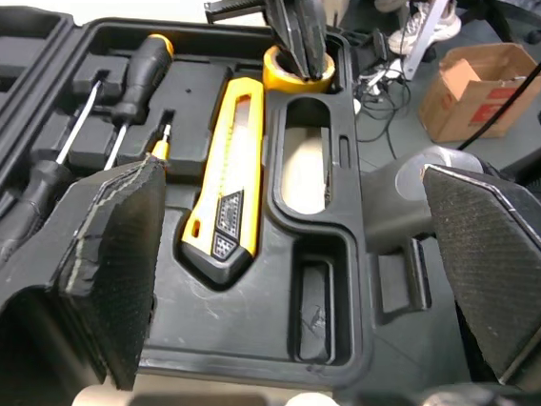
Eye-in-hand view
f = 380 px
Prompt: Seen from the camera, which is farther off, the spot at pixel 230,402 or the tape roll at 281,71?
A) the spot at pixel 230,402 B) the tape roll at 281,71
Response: B

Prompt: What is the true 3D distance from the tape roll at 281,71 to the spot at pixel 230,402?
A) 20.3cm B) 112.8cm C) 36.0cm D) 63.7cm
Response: A

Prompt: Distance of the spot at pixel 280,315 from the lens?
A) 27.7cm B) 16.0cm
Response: B

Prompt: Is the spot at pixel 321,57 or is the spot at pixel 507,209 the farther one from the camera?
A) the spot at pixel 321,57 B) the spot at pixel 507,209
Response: A

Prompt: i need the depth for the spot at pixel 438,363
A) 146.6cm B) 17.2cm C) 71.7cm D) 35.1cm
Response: B

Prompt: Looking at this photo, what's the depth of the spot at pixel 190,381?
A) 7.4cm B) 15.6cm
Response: B

